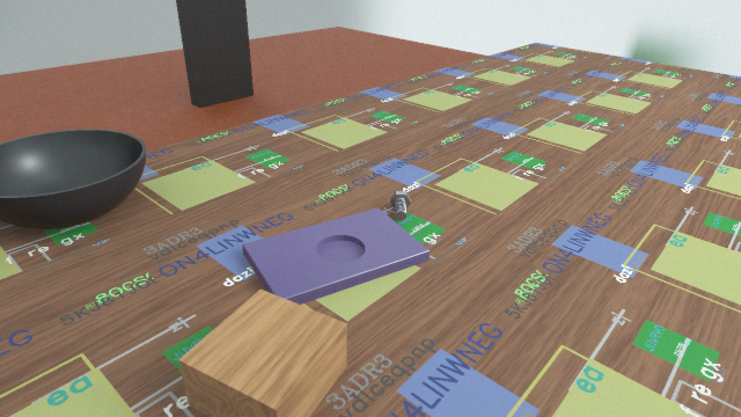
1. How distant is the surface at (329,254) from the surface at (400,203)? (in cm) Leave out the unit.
9
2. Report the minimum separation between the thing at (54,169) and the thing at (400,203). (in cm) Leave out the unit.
21
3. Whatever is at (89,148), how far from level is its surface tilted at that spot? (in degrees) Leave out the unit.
65
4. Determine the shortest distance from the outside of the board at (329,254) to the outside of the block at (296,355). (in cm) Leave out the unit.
2
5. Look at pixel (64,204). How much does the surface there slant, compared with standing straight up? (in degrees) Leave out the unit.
19
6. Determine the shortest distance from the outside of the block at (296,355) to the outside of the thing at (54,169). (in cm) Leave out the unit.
17
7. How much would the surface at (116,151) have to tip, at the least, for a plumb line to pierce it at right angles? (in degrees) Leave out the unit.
65
